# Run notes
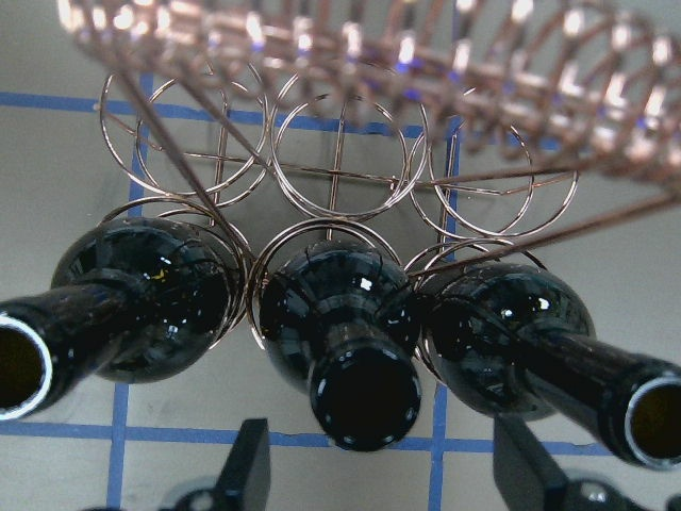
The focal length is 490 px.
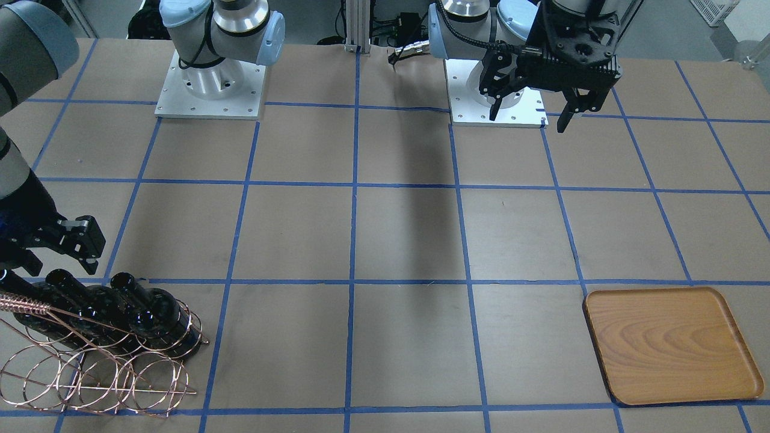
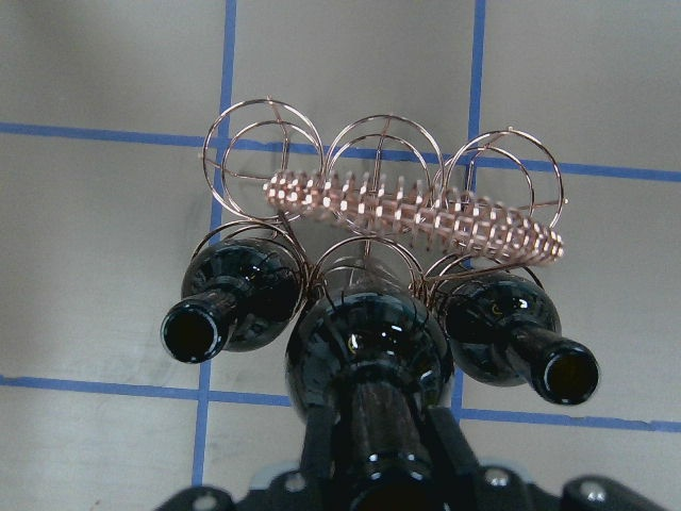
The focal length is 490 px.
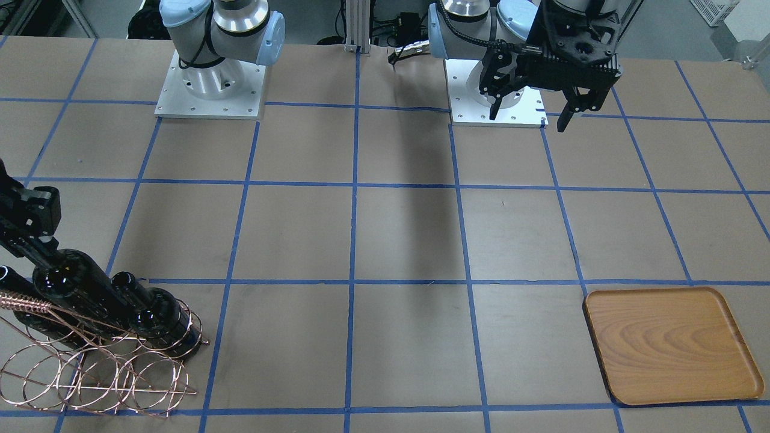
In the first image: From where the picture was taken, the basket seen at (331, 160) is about 37.6 cm away.
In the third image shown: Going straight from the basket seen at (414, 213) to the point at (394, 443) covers 7.1 cm.
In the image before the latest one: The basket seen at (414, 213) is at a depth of 16.0 cm.
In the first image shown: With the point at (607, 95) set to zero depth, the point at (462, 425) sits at 28.1 cm.
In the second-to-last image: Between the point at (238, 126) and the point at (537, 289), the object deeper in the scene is the point at (238, 126).
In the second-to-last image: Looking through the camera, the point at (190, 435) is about 46.2 cm away.
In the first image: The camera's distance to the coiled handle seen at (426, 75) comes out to 6.8 cm.
